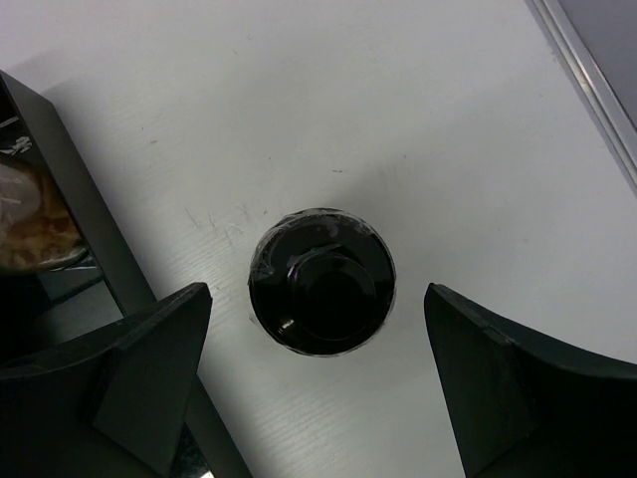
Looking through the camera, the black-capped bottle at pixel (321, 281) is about 117 mm away.
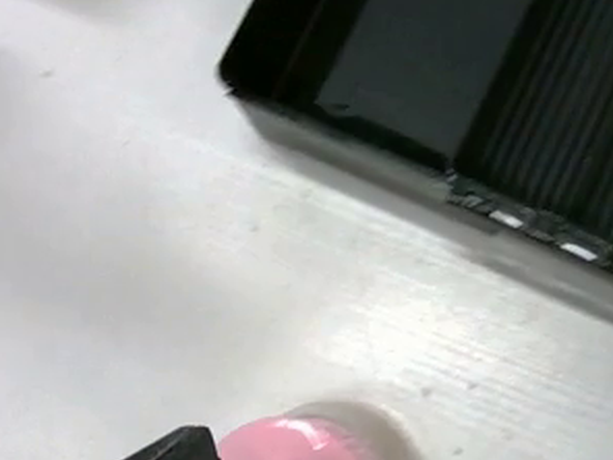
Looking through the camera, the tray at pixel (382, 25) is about 337 mm away.
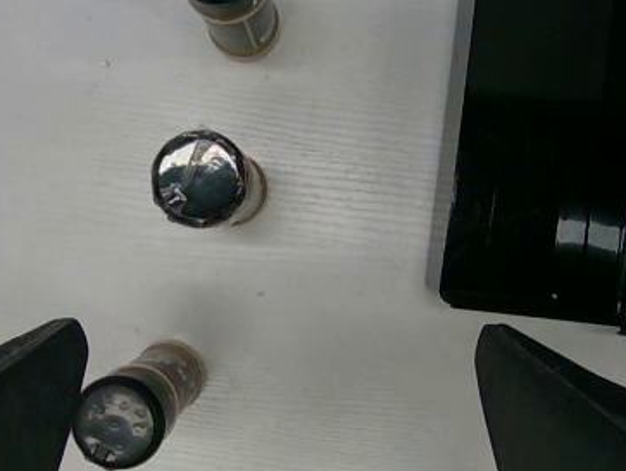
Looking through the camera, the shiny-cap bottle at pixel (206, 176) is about 280 mm away.
